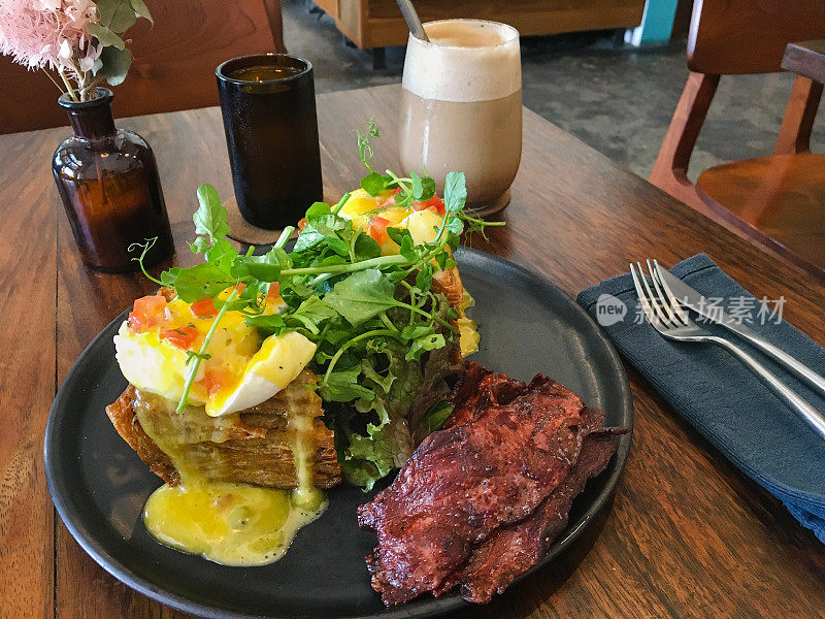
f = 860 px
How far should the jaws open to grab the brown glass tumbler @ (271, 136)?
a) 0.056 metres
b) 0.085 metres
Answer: a)
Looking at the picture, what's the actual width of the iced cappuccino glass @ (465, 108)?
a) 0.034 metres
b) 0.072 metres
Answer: b)
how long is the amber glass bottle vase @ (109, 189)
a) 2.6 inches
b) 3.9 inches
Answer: b)
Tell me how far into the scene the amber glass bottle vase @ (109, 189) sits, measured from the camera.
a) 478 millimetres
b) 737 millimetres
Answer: a)
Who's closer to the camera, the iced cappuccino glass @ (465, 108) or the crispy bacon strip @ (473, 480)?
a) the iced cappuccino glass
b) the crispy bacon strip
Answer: b)
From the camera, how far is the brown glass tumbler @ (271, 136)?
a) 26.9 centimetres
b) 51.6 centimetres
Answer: b)
